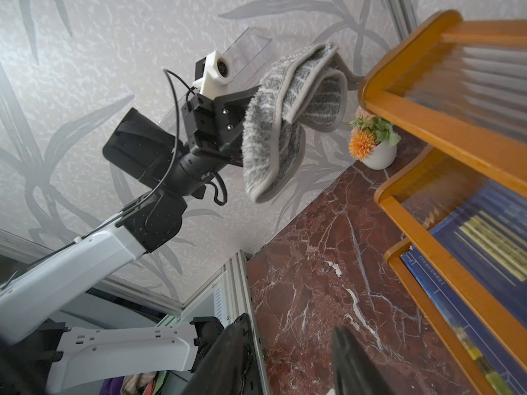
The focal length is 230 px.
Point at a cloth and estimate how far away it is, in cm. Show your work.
Position in the image: (284, 116)
Edge pixels: (243, 162), (340, 56)
Apparent size = √((340 − 243)² + (162 − 56)²) = 144 px
Actual size ≈ 14.6 cm
Distance from the camera = focal length × actual size / apparent size = 230 × 14.6 / 144 = 23.3 cm
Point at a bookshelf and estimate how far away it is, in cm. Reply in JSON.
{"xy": [460, 133], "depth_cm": 14.9}
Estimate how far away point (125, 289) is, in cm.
67.6
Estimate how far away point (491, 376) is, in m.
0.26
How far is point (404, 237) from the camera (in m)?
0.44
